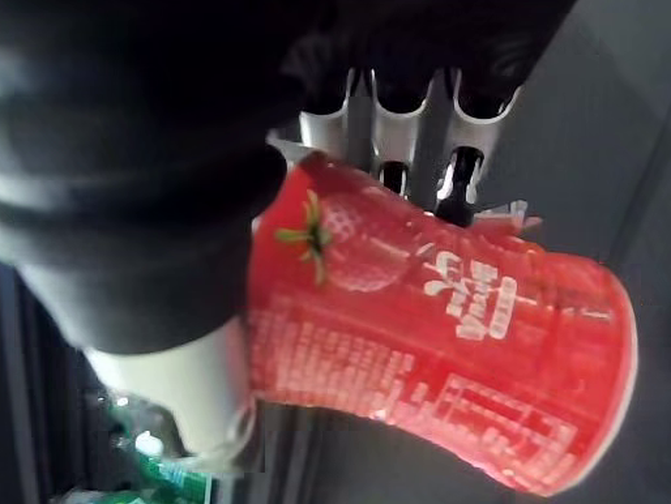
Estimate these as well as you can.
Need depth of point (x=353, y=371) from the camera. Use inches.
Close to 3.6 inches.
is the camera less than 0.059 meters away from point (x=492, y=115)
no
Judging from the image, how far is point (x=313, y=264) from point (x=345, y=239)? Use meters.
roughly 0.009 meters
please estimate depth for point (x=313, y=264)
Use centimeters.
Somewhere near 8.9 centimeters.
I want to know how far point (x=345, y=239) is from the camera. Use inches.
Around 3.6 inches.
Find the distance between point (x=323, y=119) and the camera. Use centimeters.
It's roughly 13.6 centimeters from the lens.
